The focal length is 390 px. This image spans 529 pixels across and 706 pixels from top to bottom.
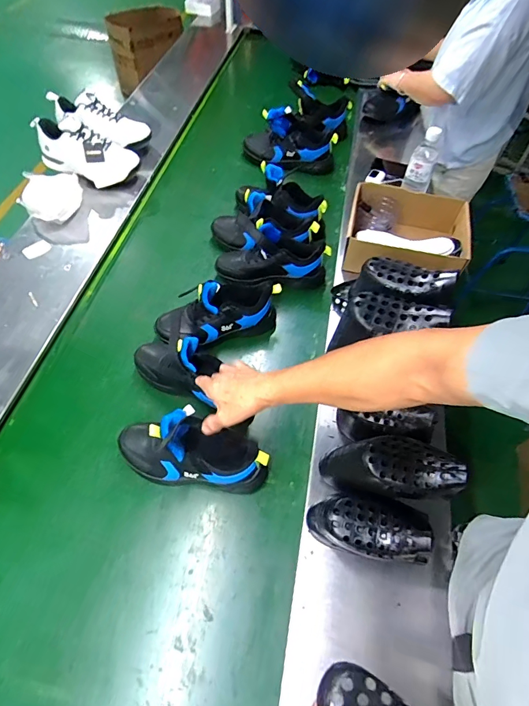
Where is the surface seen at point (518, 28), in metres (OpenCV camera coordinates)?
(0.577, -0.737, 0.888)

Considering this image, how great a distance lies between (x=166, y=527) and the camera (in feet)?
2.12

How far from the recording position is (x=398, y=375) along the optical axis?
16.28 inches

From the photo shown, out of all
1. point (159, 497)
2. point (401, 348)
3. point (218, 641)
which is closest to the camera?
point (401, 348)

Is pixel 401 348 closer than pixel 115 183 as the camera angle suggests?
Yes

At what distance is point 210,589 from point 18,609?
0.29 meters

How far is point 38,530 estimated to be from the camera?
0.64 metres

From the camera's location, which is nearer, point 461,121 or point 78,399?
point 78,399

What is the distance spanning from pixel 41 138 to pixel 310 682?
4.603 ft

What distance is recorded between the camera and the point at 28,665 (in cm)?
54.7

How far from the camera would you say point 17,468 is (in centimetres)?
69.9

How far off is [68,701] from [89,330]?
2.097 ft

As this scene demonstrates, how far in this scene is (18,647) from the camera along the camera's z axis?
0.56 meters

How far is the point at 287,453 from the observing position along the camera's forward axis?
0.73m

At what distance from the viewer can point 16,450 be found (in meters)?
0.72

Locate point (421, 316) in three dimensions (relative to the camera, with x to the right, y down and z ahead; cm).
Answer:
(23.6, -5.5, 58.6)

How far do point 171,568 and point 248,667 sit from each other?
0.574ft

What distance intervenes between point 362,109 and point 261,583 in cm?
143.0

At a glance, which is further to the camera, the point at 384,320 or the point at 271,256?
the point at 271,256

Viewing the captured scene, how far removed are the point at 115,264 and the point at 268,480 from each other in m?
0.63

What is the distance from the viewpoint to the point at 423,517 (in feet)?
1.73

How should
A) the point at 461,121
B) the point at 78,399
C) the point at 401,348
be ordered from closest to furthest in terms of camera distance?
the point at 401,348, the point at 78,399, the point at 461,121

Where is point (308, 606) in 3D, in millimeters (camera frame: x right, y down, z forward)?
(65, 373, 573)
